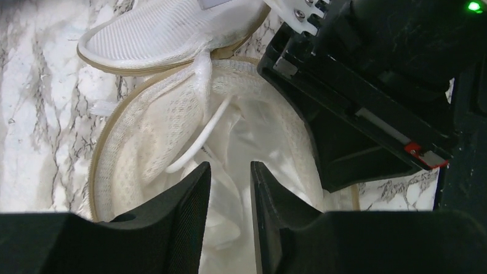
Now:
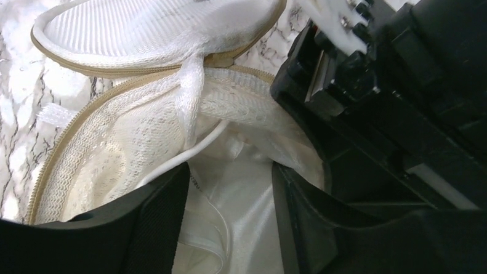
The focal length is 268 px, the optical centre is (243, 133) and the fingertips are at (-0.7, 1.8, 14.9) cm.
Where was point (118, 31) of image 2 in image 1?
[142, 40]
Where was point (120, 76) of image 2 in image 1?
[148, 73]
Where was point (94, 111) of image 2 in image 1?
[131, 101]
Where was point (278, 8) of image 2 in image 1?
[265, 9]
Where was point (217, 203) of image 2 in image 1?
[231, 171]
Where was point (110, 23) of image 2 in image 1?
[136, 35]
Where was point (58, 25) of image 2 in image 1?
[97, 41]
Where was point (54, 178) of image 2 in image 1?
[105, 151]
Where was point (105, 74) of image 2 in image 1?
[137, 73]
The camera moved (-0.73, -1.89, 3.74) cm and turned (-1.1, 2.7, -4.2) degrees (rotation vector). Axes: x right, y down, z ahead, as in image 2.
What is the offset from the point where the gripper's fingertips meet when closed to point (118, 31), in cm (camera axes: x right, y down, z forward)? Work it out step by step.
Match in image 1: (142, 40)
Lens distortion: small
With the camera's turn undone = (142, 40) rotated by (1.1, -2.7, 4.2) degrees = (134, 25)
Shift in x = 134 - 118 = 16 px
Pixels from centre = 134 - 243 = -109 px
Depth = (focal length × move right - pixels from centre × move ahead) / shift = (268 × (-0.73) - (-109) × 3.74) / 16 = (-195.64 - (-407.66)) / 16 = 212.02 / 16 = 13.3 cm
Right of the camera = (x - centre x) × depth / focal length = (118 - 243) × 13.3 / 268 = -6.2 cm
Down from the camera = (y - centre y) × depth / focal length = (31 - 133) × 13.3 / 268 = -5.1 cm
From the fingertips = (right, down, depth) - fingertips = (-6.2, -5.1, 13.3) - (-0.7, 1.8, 14.9) = (-5.5, -6.9, -1.6) cm
Is that point where the fingertips would close? no
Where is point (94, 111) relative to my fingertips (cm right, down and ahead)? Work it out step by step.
Match in image 1: (131, 101)
Lens distortion: small
With the camera's turn undone = (131, 101) rotated by (1.1, -2.7, 4.2) degrees = (118, 86)
Shift in y = 86 - 111 = -25 px
Pixels from centre = 86 - 133 = -47 px
Depth = (focal length × move down - pixels from centre × move ahead) / shift = (268 × (-1.89) - (-47) × 3.74) / (-25) = (-506.52 - (-175.78)) / (-25) = -330.74 / (-25) = 13.2 cm
Right of the camera = (x - centre x) × depth / focal length = (94 - 243) × 13.2 / 268 = -7.3 cm
Down from the camera = (y - centre y) × depth / focal length = (111 - 133) × 13.2 / 268 = -1.1 cm
From the fingertips = (right, down, depth) - fingertips = (-7.3, -1.1, 13.2) - (-0.7, 1.8, 14.9) = (-6.6, -2.9, -1.7) cm
Is that point where the fingertips would close? no
